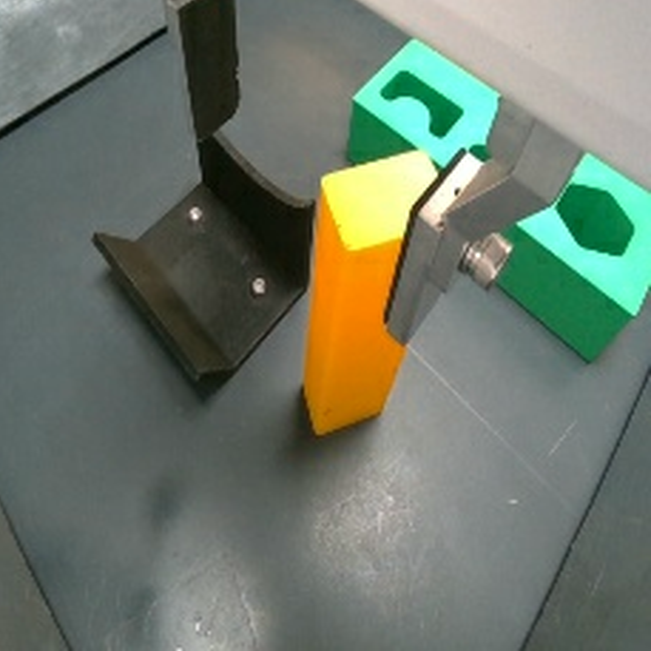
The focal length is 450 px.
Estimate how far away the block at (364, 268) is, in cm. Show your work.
Physical span ~ 14.5 cm
Endpoints: (342, 425), (380, 164)
Span in pixels = sqrt((380 - 342)**2 + (425 - 164)**2) = 264 px
Distance = focal length * physical span / span in pixels = 450 * 14.5 / 264 = 24.7 cm
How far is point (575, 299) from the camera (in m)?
0.301
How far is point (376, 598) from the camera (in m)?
0.253
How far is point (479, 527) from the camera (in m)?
0.270
